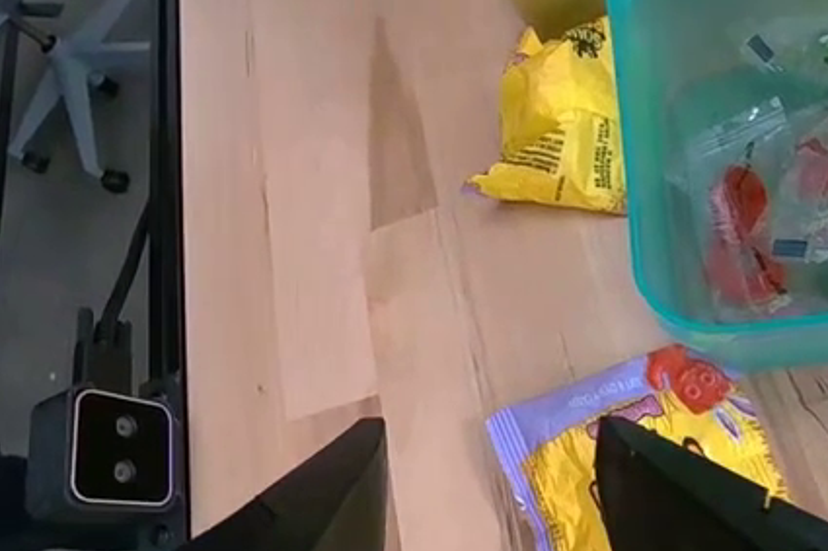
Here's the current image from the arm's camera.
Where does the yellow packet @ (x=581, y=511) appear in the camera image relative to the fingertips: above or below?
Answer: below
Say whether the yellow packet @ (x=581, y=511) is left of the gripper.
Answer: no
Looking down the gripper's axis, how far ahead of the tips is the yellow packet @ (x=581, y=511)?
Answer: around 6 cm
